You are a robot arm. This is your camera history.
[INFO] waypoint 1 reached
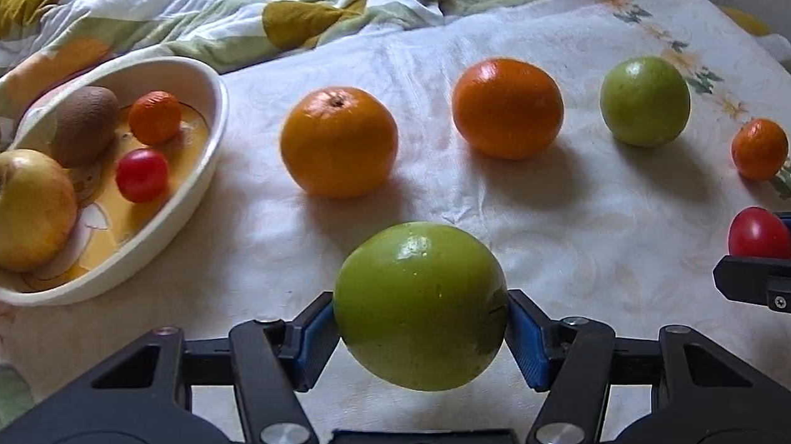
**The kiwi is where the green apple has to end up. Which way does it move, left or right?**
left

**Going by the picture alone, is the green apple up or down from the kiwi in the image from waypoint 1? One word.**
down

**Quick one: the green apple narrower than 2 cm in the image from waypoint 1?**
no

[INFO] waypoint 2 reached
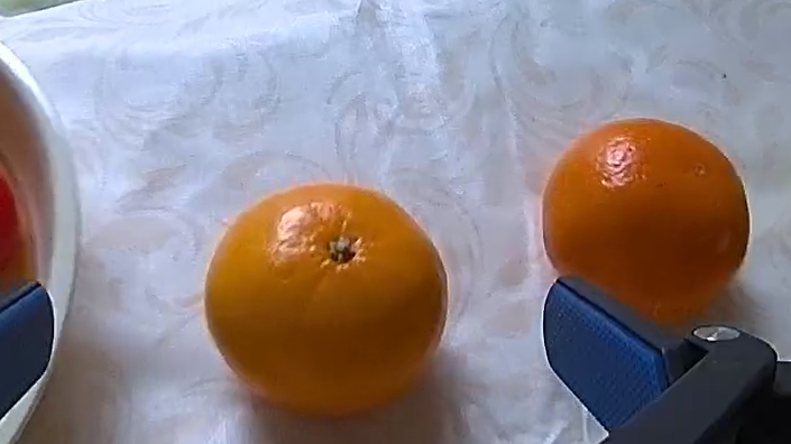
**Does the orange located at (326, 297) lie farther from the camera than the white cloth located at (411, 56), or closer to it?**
closer

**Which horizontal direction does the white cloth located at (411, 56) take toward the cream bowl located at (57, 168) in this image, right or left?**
left

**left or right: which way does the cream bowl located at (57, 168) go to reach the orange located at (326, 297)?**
right

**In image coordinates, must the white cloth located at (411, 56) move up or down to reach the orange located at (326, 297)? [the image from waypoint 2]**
down

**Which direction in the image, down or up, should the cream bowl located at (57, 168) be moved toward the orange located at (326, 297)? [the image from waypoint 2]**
down

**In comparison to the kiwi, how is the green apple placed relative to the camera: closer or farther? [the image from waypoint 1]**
closer

